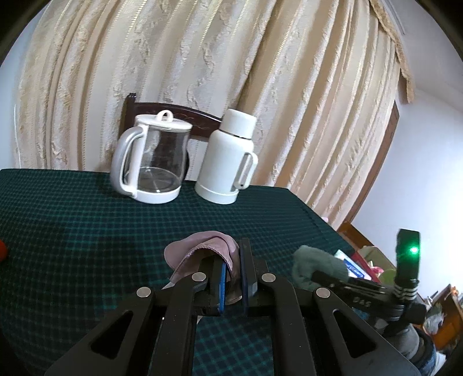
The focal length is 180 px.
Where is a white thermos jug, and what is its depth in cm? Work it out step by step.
Position in the image: (229, 165)
Edge pixels: (217, 203), (244, 113)
Size in pixels = √((244 - 217)² + (203 - 113)²) = 94 px
Physical size ≈ 24.4 cm
Depth = focal length · physical size / size in pixels = 180 · 24.4 / 94 = 46.7 cm
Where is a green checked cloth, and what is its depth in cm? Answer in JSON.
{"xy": [82, 244], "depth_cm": 21.2}
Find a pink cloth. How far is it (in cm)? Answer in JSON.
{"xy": [184, 255], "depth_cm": 12.0}
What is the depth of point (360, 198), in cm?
207.3
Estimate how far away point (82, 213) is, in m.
0.263
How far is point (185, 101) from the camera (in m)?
0.578
